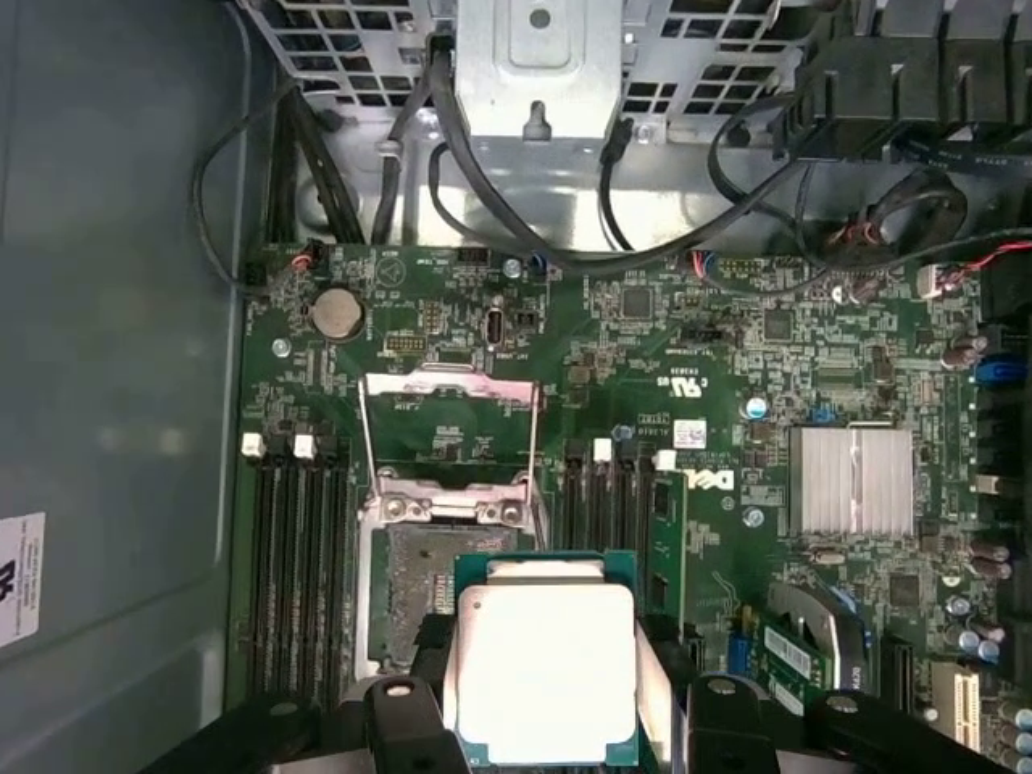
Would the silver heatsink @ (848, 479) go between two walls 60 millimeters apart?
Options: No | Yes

Yes

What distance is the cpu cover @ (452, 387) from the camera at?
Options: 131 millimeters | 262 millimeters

262 millimeters

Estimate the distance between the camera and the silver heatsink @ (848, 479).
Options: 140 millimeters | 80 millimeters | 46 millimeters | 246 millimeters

246 millimeters

